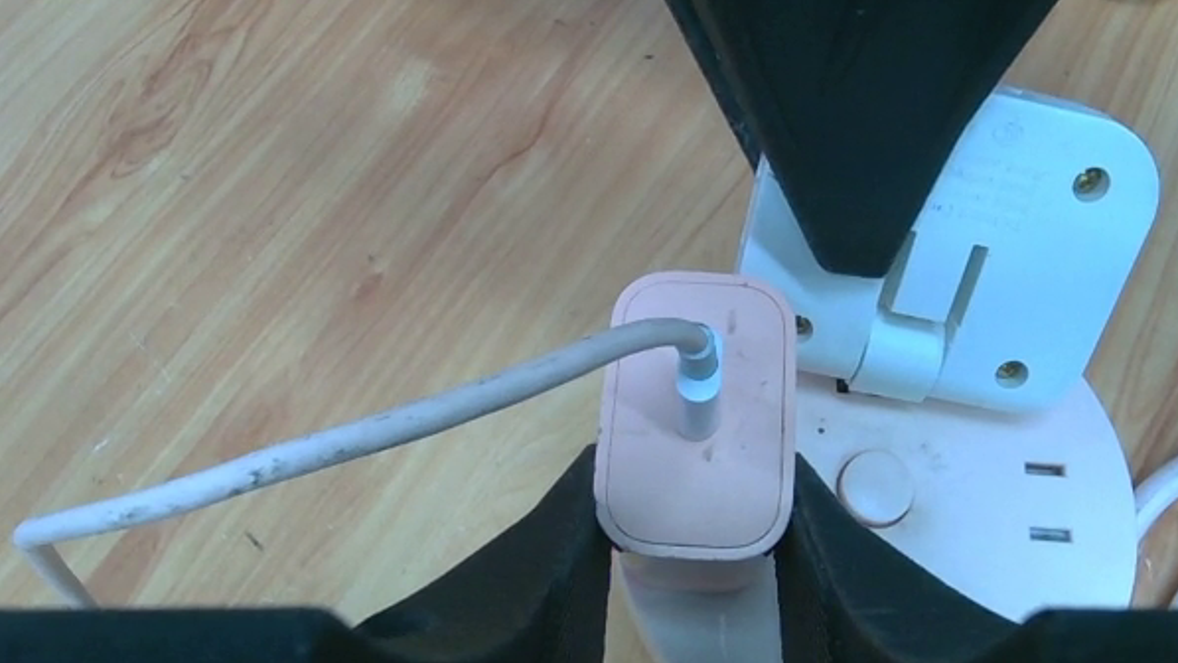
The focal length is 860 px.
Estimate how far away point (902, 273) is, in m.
0.142
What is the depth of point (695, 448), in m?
0.117
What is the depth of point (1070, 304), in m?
0.144
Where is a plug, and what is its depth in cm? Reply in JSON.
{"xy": [693, 484], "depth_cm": 11.5}
